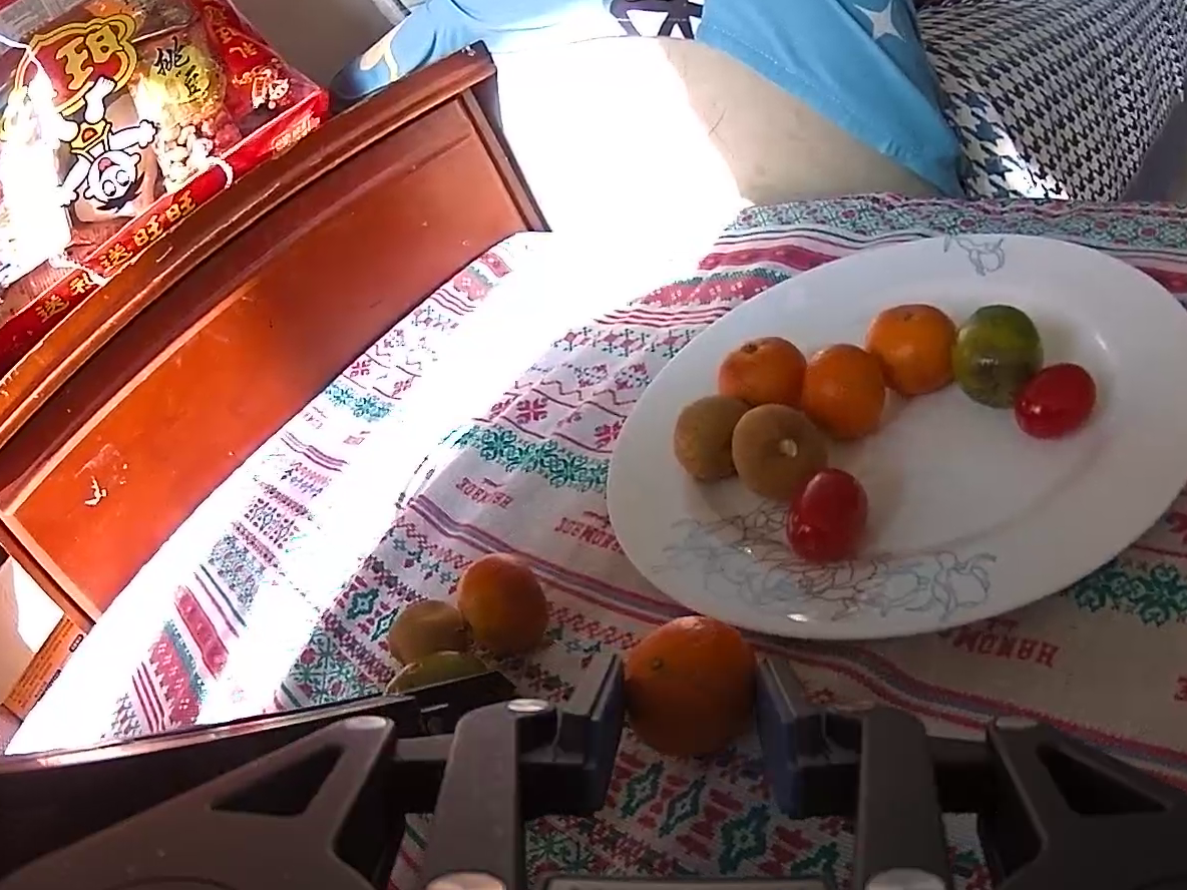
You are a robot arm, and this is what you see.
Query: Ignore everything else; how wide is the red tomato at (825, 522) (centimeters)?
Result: 2.1 cm
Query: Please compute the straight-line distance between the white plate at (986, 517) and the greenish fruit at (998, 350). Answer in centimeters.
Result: 5.3 cm
